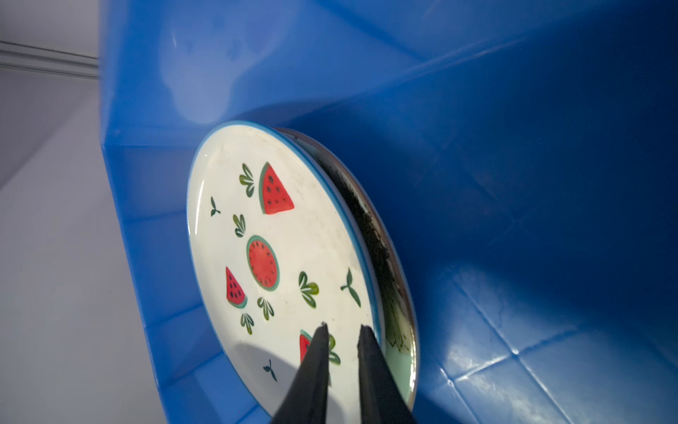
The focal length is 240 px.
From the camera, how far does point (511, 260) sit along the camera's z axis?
8.7 centimetres

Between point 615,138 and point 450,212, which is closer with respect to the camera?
point 615,138

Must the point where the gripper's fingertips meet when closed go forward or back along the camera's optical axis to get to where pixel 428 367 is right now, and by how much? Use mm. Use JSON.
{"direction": "forward", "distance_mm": 26}

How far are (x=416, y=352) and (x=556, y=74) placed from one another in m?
0.104

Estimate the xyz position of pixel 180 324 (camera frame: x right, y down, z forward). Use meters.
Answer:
(-0.166, 0.114, 0.242)

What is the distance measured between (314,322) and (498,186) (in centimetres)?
12.1

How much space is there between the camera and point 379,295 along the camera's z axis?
0.345 feet

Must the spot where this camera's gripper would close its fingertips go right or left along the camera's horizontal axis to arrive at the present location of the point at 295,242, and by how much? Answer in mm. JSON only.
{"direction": "left", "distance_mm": 28}

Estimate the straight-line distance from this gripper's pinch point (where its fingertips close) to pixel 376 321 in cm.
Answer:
1.8

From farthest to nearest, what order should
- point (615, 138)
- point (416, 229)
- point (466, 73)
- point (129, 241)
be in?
point (129, 241) > point (416, 229) > point (466, 73) > point (615, 138)

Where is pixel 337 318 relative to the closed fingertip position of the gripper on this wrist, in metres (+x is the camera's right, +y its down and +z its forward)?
(-0.002, 0.009, 0.038)

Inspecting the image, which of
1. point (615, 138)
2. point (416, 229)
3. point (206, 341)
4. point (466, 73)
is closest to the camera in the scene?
point (615, 138)

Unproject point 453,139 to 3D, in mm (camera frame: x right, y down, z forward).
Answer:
(44, -24, 94)

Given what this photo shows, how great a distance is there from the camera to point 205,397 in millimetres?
220

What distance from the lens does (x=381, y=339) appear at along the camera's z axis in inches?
4.06

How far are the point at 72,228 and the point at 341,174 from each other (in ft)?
2.169

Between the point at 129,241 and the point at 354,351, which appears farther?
the point at 129,241

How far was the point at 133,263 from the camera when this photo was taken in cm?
21.6

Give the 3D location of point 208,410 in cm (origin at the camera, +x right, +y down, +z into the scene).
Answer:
(-11.8, 16.8, 20.8)

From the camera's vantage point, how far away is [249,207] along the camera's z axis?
17.2 centimetres

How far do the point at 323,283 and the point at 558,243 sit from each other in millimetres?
103

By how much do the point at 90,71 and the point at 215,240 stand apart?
1.810 feet

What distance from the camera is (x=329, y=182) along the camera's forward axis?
0.351 feet

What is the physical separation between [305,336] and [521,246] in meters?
0.133

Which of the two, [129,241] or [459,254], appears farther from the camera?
[129,241]

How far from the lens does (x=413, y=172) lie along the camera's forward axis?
0.108 metres

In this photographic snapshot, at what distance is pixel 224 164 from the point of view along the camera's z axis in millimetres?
173
